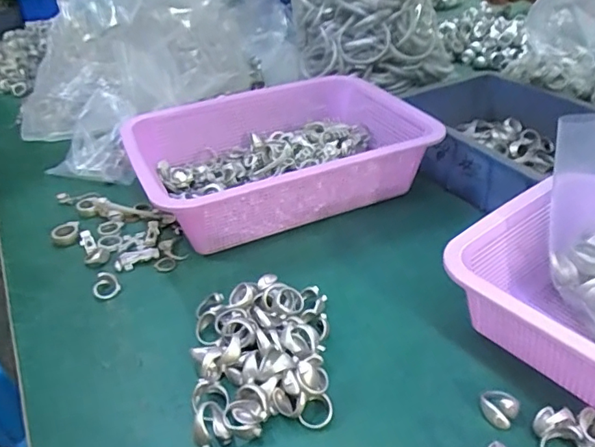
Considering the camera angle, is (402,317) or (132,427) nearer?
(132,427)

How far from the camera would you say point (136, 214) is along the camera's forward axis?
545mm

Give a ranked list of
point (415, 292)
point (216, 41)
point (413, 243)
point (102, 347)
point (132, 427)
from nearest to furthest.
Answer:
1. point (132, 427)
2. point (102, 347)
3. point (415, 292)
4. point (413, 243)
5. point (216, 41)

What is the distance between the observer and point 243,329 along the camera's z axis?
0.392 metres

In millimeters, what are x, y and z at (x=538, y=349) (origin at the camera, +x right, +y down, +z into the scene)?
(170, 89, 358)

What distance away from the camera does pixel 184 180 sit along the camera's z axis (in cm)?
58.2

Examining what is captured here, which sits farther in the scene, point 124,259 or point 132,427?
point 124,259

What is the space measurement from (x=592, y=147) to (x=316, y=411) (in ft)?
0.835

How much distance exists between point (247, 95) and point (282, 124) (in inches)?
2.51

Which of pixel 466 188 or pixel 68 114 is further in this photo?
pixel 68 114

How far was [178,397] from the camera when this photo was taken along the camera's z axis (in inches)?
14.14

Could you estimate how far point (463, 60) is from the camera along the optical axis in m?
0.911

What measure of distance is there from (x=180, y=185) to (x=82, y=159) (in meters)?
0.109

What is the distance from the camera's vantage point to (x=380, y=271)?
467mm

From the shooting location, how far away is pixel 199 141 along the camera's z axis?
0.614m

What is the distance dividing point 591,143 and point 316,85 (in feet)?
1.241

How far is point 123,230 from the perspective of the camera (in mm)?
529

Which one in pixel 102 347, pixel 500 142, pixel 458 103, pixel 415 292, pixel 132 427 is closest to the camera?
pixel 132 427

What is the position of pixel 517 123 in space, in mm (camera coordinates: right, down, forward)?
(275, -125, 634)

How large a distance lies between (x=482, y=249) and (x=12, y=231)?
46.7cm

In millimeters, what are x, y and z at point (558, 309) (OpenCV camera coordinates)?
(208, 69, 405)

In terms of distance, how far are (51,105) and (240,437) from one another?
1.877 ft

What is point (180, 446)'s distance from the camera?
0.332m
